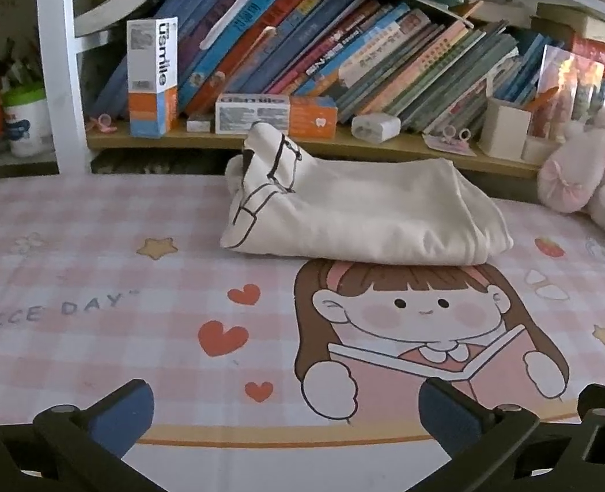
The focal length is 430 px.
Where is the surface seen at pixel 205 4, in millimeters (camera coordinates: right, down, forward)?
(-118, -308, 477)

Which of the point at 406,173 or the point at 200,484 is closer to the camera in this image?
the point at 200,484

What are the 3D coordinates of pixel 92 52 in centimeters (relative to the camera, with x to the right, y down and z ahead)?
(-27.6, -26.5, 48.6)

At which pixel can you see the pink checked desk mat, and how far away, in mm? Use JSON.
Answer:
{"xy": [56, 285], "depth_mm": 311}

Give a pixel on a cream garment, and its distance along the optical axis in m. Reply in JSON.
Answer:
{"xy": [362, 213], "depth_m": 0.361}

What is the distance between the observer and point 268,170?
402 mm

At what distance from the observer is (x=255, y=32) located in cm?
49.6

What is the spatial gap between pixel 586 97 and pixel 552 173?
15.2 centimetres

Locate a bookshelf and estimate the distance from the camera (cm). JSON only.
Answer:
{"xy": [344, 43], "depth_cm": 50.0}

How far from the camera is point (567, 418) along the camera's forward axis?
0.771 ft

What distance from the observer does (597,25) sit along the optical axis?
18.12 inches

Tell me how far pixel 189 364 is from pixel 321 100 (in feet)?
1.27

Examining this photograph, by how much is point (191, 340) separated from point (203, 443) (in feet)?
0.27

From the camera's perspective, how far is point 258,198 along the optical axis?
1.119 feet

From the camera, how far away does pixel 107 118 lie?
50.1 centimetres

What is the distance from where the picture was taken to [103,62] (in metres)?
0.52

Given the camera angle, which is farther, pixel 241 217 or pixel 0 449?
pixel 241 217

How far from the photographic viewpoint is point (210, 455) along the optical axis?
20.7 cm

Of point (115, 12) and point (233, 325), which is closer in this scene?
point (233, 325)

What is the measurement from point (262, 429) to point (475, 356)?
15.9 centimetres
